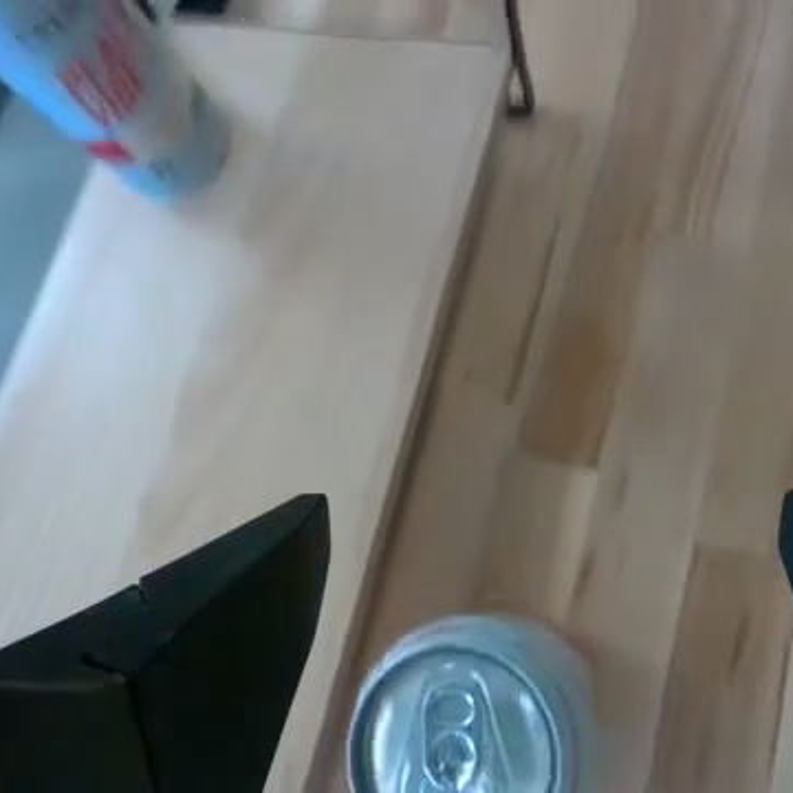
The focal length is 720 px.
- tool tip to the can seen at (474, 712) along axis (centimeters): 4.4
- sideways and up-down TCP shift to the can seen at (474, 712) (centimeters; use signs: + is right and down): -1.6, 7.8
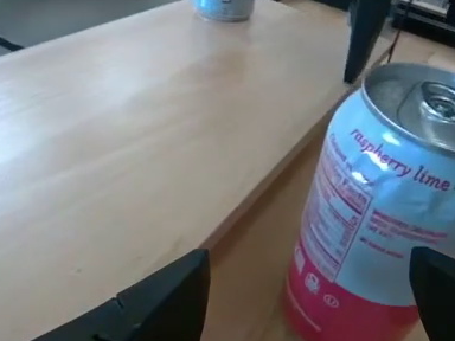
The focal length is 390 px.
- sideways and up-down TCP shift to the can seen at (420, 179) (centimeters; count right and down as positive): 2.8, -2.5
